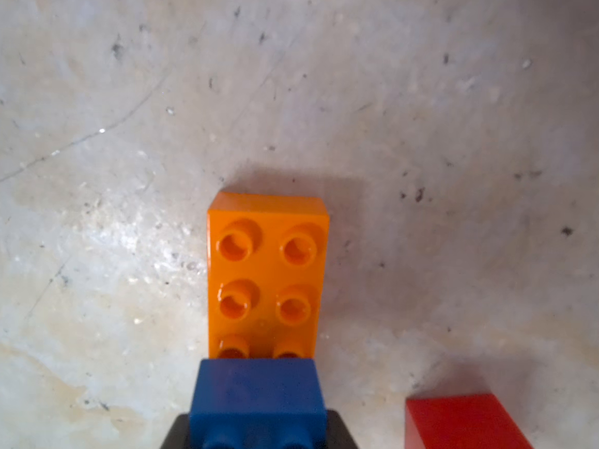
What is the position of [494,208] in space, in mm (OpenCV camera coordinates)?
(57, -4, 113)

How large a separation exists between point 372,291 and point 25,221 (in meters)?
0.117

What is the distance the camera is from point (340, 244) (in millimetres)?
114

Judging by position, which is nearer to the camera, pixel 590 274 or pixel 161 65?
pixel 161 65

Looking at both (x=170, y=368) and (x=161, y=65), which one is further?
(x=170, y=368)

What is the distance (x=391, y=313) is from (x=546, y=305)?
50 mm

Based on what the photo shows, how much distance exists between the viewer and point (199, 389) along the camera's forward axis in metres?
0.079

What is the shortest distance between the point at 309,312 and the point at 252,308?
0.052ft

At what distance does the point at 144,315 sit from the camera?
0.380 feet

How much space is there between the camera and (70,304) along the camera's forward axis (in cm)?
11.3

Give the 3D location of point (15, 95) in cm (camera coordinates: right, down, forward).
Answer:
(-8.3, -3.5, 9.3)

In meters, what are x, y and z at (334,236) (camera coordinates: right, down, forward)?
(0.010, 0.004, 0.113)

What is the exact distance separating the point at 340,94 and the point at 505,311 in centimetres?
8.7

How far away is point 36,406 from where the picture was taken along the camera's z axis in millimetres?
124

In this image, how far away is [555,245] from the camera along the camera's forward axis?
0.119m

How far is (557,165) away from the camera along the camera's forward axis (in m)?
0.111

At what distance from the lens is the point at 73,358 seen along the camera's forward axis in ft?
0.391

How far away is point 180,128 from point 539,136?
102 mm

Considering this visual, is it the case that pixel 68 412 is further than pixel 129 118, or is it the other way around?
pixel 68 412

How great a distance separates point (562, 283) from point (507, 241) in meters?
0.025

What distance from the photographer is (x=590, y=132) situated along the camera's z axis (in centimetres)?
10.9
